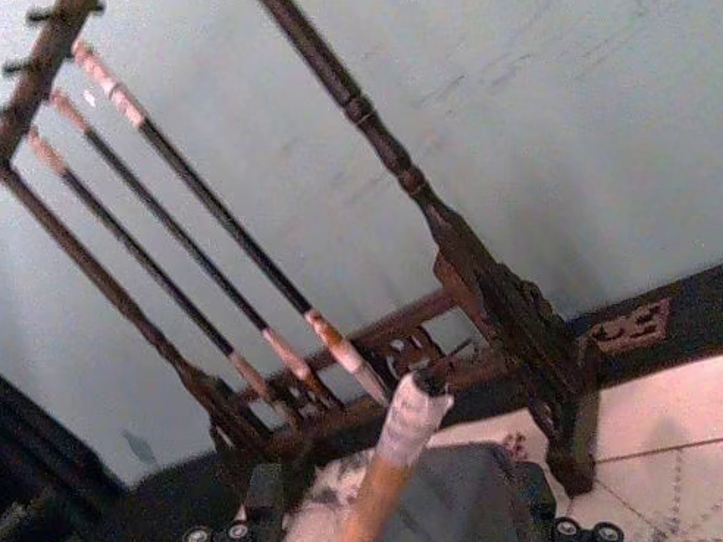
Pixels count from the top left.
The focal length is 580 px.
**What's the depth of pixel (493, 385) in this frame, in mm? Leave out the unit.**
402

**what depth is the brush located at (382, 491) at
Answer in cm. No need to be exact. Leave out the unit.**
19

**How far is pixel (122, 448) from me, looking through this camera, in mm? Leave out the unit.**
908

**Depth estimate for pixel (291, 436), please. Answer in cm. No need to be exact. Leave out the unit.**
42

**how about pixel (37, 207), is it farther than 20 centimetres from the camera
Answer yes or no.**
Yes

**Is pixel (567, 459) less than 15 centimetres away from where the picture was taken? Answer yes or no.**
No

